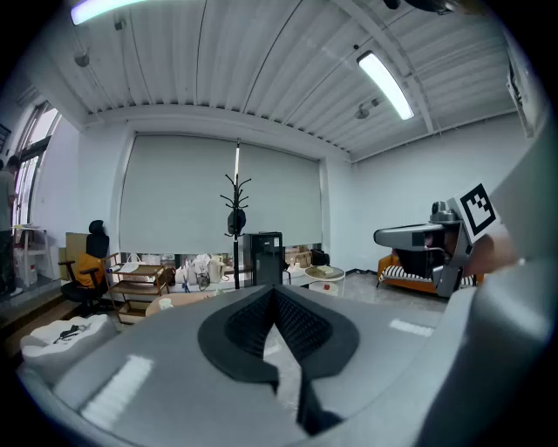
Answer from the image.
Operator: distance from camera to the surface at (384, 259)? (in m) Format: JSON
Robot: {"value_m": 1.97}
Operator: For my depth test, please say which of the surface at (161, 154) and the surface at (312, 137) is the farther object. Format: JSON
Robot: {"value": "surface at (312, 137)"}
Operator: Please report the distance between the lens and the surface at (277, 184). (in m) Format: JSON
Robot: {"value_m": 2.27}
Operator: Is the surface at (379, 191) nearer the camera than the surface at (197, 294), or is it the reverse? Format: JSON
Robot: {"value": "surface at (197, 294)"}
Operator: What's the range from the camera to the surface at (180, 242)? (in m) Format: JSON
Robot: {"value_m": 1.57}
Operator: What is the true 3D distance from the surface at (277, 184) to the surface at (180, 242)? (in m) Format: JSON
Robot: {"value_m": 1.79}
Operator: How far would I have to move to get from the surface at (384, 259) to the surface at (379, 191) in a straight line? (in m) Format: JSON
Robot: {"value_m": 1.53}
